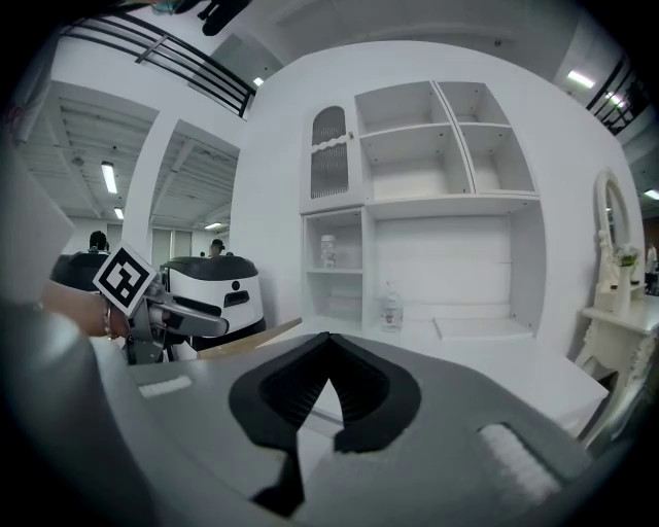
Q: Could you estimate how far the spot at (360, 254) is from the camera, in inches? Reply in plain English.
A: 31.5 inches from the camera.
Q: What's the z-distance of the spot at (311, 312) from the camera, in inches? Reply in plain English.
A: The depth is 27.9 inches.
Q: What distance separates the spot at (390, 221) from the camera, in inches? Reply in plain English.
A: I'd estimate 28.7 inches.
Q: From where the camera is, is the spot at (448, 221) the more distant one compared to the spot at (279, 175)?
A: no
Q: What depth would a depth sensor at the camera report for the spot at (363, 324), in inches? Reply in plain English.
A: About 22.0 inches.
